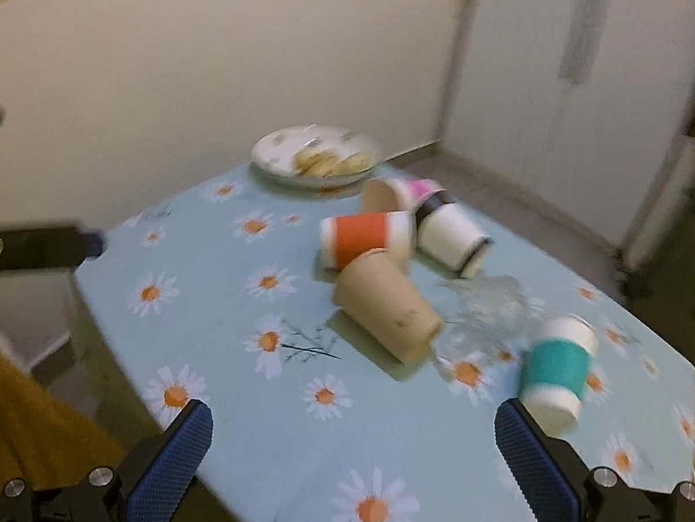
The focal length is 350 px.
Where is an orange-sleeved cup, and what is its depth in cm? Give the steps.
Position in the image: (347, 237)
Edges: (320, 239), (414, 241)
Size in the image = √((414 − 320)² + (241 − 239)²) = 94 px
Real size ≈ 9.5 cm
Depth = focal length × real size ÷ size in the image = 350 × 9.5 ÷ 94 = 35.4 cm
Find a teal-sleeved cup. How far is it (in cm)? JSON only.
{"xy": [557, 362], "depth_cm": 26.8}
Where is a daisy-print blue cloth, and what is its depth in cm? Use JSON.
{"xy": [363, 466], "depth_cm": 25.4}
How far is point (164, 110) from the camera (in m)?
0.592
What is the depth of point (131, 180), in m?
0.629
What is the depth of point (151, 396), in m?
0.266
